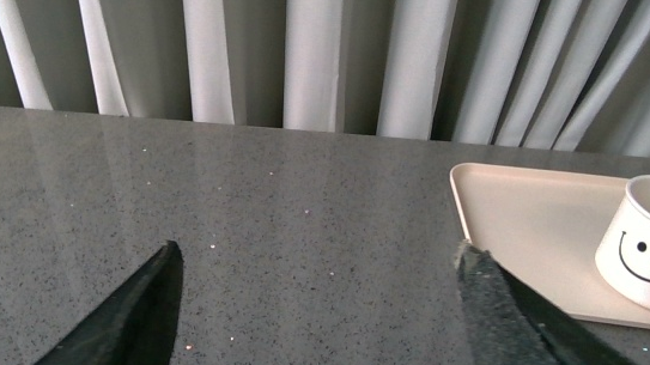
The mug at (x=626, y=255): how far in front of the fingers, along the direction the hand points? Only counting the approach direction, the mug at (x=626, y=255) is forward of the fingertip plane by 23.2cm.
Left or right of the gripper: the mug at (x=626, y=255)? The side of the gripper that the mug at (x=626, y=255) is on is the right.
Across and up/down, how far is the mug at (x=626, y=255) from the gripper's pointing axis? In the tool frame, pointing the fingers straight at the mug at (x=626, y=255) calls for a shift of 29.6cm right and 20.7cm down.
